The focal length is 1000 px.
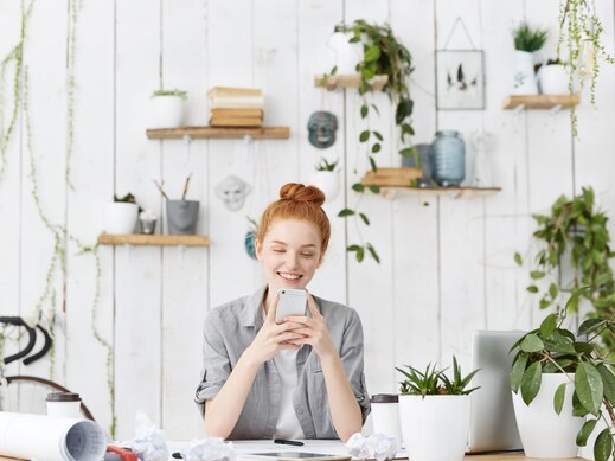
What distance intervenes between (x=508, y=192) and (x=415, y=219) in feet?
1.34

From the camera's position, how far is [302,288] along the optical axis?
264cm

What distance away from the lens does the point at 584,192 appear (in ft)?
13.3

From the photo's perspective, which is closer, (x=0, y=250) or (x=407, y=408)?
(x=407, y=408)

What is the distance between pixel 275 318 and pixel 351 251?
1.79 meters

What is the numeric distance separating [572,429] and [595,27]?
111 inches

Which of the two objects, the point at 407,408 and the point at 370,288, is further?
the point at 370,288

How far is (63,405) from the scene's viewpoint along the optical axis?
194 centimetres

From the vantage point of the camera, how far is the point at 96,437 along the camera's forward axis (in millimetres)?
1698

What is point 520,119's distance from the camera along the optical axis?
4172 mm

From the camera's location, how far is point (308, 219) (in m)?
2.63

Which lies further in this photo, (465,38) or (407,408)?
(465,38)

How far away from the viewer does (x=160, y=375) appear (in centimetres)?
398

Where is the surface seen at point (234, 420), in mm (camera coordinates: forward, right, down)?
(2432, -179, 461)

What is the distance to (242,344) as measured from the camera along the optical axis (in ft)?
8.79

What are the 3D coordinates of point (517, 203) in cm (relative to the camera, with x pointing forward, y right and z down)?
(415, 87, -11)

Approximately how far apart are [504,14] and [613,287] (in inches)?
47.7

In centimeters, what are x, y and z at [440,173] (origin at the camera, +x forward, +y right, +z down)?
(403, 53, -23)

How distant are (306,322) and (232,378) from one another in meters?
0.25

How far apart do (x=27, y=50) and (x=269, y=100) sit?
0.99 m

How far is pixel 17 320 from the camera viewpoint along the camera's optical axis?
12.7 ft
